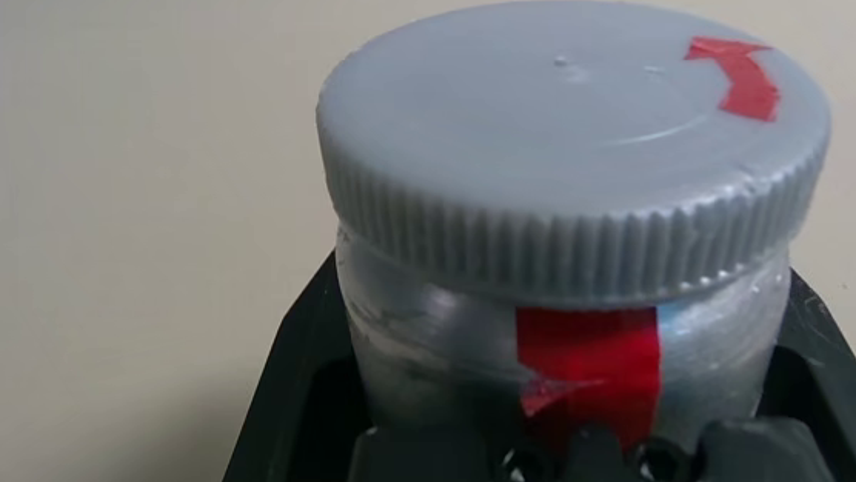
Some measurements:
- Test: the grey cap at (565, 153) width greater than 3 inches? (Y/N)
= N
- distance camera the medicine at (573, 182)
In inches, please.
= 2.3
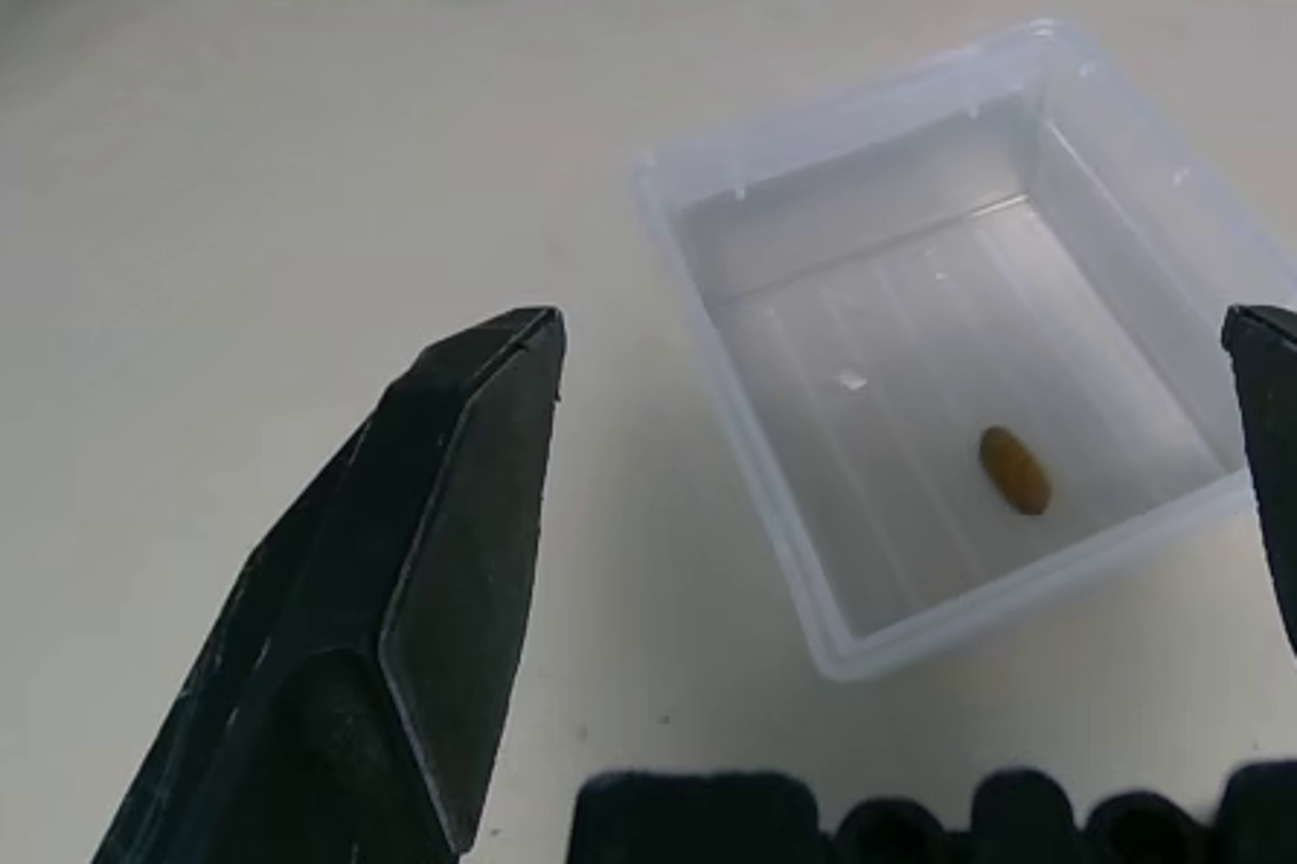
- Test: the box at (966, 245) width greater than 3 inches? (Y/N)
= Y
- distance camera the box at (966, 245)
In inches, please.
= 10.3
